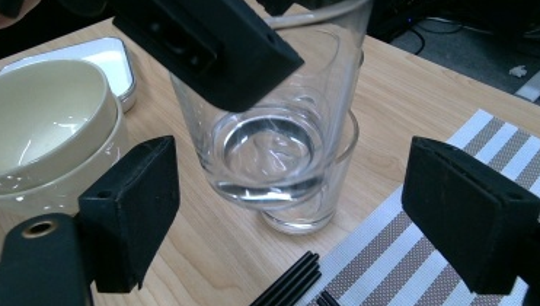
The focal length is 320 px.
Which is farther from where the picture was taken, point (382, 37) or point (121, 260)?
point (382, 37)

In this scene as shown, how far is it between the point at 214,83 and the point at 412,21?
1.825 meters

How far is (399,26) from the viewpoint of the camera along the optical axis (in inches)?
60.98

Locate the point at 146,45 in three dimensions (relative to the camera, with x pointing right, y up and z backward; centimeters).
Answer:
(-2.8, 2.4, -7.1)

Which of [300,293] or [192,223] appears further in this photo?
[192,223]

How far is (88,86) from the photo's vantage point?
0.852ft

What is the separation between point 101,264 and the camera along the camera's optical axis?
0.066 m

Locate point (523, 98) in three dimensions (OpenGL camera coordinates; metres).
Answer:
(0.972, 0.210, -1.213)

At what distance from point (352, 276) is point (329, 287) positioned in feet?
0.060

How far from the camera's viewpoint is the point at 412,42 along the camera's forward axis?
1.554m

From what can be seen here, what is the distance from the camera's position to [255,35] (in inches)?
2.63

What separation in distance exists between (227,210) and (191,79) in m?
0.193

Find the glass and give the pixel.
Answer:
(278, 108)

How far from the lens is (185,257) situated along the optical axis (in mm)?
233

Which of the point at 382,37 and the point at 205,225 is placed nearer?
the point at 205,225

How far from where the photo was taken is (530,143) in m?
0.286

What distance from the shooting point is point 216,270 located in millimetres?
226

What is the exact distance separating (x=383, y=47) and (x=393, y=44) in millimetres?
1295
